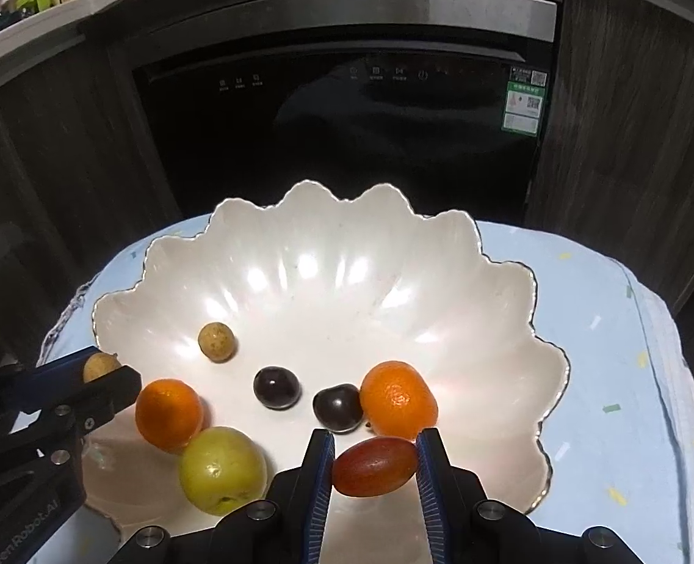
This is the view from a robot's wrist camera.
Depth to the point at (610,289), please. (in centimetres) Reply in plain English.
Relative to the camera, the point at (610,289) sits at a depth of 25.8 cm.
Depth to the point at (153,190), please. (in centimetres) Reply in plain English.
Relative to the camera, the point at (153,190) sits at a depth of 63.5 cm.
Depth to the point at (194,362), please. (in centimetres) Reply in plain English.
Relative to the camera, the point at (194,362) sits at a depth of 25.2 cm.
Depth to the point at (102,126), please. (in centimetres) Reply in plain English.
Relative to the camera, the point at (102,126) sits at a depth of 48.6 cm.
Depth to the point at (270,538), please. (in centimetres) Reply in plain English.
Relative to the camera, the point at (270,538) sits at a depth of 6.7 cm.
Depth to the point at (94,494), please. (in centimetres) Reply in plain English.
Relative to the camera, the point at (94,494) sits at a depth of 13.7 cm.
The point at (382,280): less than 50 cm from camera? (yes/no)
Yes
